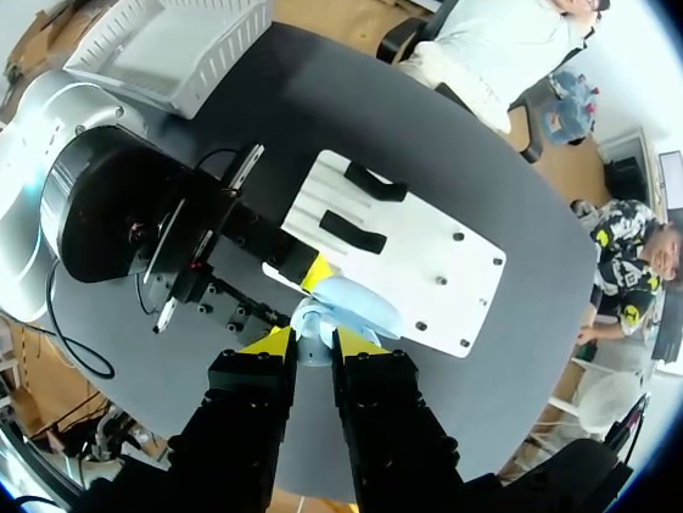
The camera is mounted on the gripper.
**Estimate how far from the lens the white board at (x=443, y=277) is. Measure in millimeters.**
293 mm

